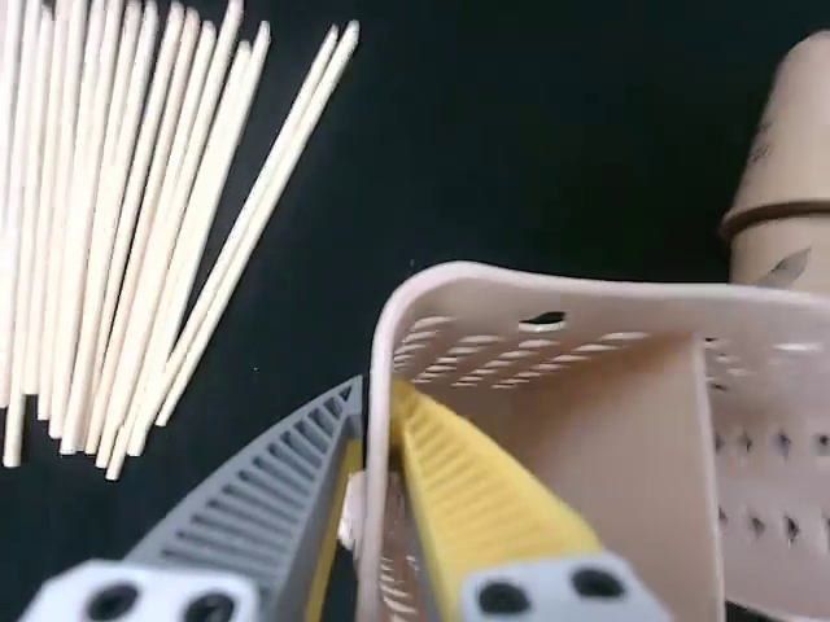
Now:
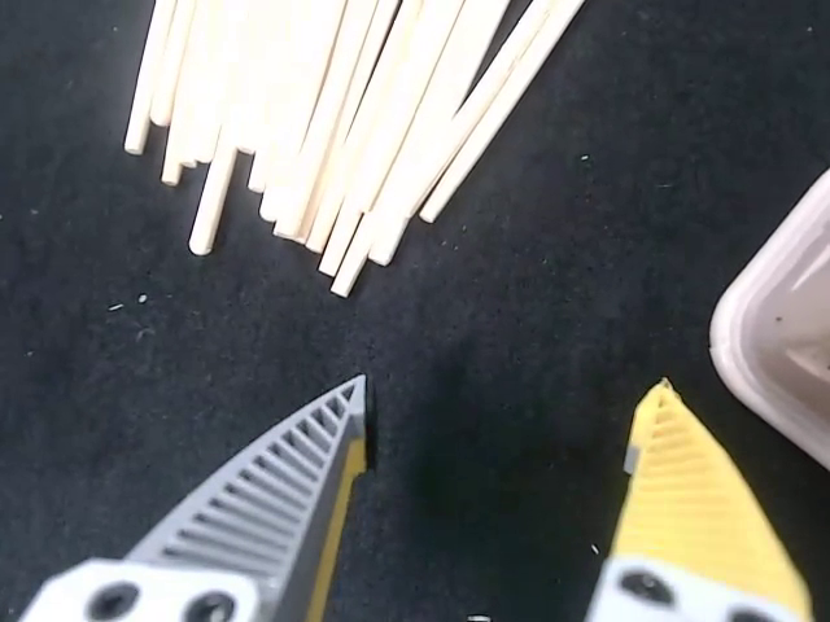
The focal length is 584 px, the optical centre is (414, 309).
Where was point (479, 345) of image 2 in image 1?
hidden
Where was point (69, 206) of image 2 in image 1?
out of view
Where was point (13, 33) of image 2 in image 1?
out of view
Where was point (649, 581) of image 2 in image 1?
on the gripper
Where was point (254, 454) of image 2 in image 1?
on the gripper
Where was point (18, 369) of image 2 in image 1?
out of view
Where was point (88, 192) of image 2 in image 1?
out of view
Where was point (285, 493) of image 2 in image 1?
on the gripper
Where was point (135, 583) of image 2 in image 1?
on the gripper
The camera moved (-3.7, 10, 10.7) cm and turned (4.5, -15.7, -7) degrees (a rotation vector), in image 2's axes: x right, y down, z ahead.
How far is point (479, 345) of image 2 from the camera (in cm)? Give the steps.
Same point in image 1: hidden, so can't triangulate
Depth ≈ 17.4 cm
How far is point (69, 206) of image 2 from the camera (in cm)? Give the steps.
Same point in image 1: out of view, so can't triangulate
Depth ≈ 20.5 cm
